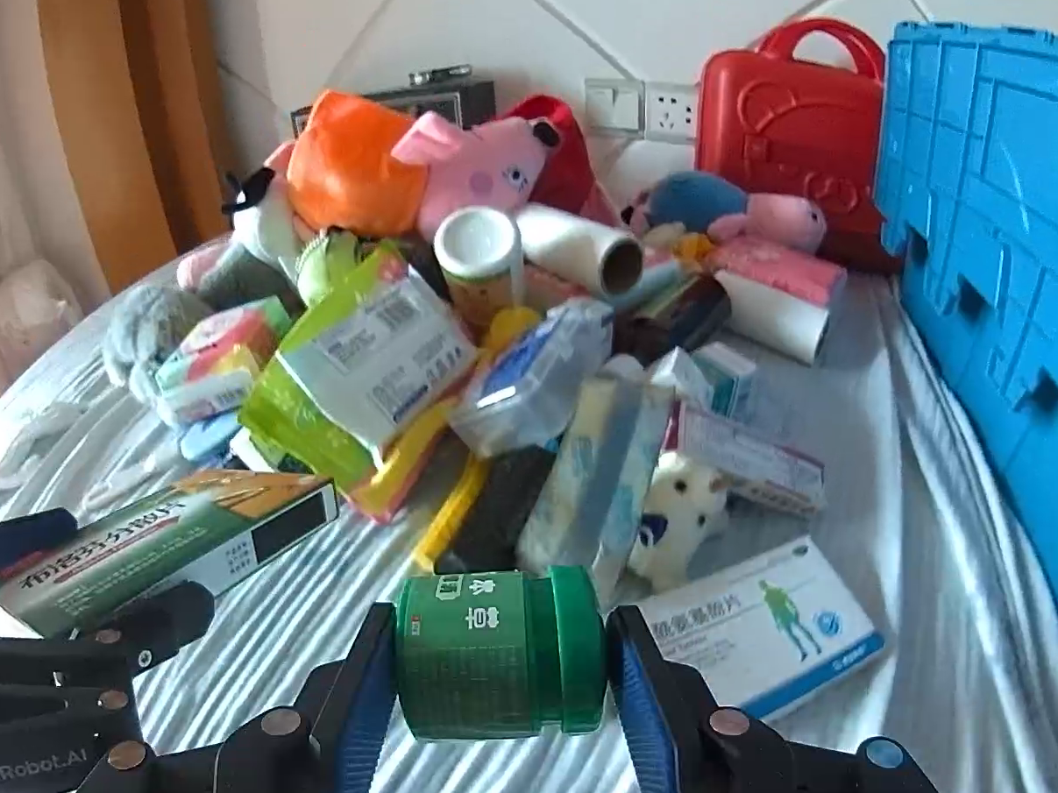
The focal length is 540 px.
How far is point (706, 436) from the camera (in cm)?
23.7
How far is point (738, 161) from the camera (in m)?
0.467
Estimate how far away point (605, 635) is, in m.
0.109
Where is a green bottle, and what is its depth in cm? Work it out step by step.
Pixel: (504, 651)
Edges: (396, 661), (603, 647)
Apparent size = √((603 - 396)² + (661 - 647)²) = 207 px
Real size ≈ 4.3 cm
Distance from the camera = focal length · real size / apparent size = 540 · 4.3 / 207 = 11.2 cm
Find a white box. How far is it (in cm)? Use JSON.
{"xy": [771, 627], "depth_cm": 20.0}
